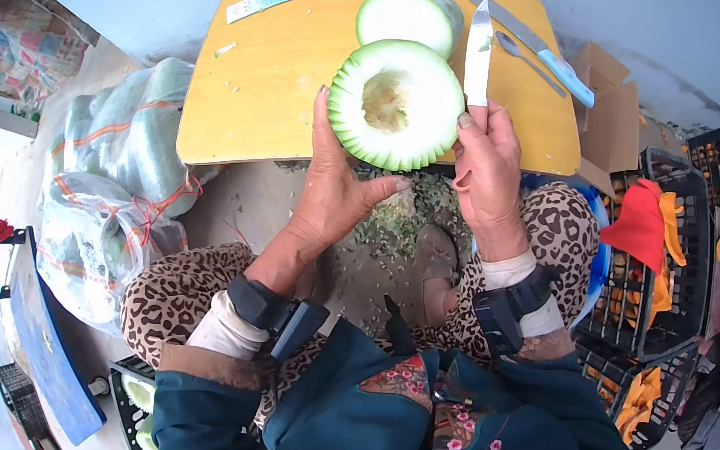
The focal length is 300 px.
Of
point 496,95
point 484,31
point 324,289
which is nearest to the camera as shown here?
point 484,31

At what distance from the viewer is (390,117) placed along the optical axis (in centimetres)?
30.7

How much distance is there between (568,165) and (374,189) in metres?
0.298

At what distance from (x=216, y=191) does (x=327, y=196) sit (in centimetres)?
52.7

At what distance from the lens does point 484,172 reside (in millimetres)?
226

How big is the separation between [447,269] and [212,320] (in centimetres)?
46.1

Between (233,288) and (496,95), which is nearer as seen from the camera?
(233,288)

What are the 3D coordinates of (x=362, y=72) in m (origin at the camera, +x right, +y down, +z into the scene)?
(0.001, -0.134, 0.234)

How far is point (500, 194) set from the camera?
227 mm

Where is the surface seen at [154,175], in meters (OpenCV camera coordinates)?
(-0.392, -0.100, 0.454)

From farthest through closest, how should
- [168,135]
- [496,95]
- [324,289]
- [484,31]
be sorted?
[324,289] → [168,135] → [496,95] → [484,31]

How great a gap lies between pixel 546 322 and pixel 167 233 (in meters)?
0.706

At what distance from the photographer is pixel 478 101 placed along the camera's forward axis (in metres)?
0.245

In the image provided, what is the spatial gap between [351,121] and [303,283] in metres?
0.370

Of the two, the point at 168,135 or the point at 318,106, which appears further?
the point at 168,135

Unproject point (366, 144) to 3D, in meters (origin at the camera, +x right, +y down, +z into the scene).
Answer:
(0.006, -0.072, 0.254)

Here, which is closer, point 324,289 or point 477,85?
point 477,85

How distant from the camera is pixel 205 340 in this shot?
8.70 inches

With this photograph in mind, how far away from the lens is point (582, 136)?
0.526 meters

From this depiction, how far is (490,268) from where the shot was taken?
26.2 centimetres

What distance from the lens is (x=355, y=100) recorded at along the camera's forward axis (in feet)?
0.792

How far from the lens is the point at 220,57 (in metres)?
0.366

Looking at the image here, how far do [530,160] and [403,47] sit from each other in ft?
0.778
